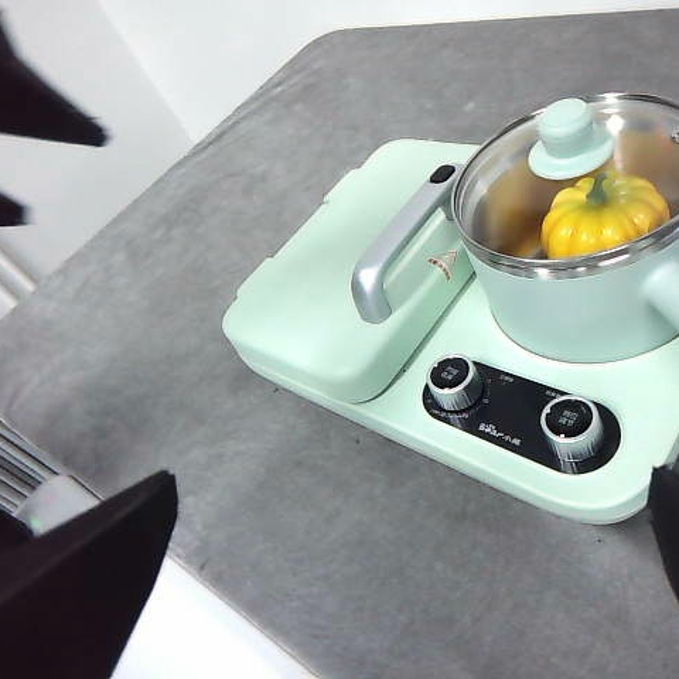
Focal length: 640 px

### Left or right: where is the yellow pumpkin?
right

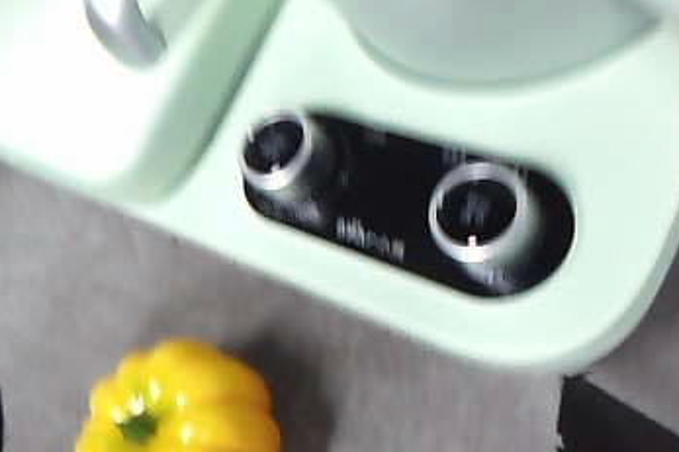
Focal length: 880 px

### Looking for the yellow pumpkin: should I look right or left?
left

